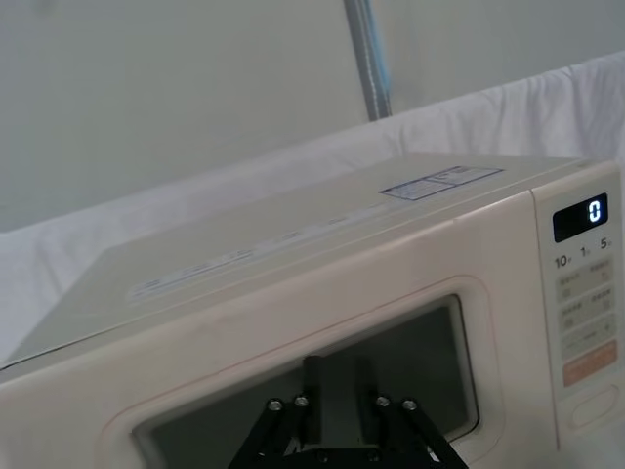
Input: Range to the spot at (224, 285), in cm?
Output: around 24.0 cm
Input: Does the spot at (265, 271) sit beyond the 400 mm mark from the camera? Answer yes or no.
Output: no
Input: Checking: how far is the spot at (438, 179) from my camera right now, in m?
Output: around 0.361 m
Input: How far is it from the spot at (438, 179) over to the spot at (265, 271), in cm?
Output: around 20.1 cm
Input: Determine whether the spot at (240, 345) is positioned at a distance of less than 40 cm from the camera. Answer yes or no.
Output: yes
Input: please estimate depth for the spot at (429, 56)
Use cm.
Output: around 85.6 cm
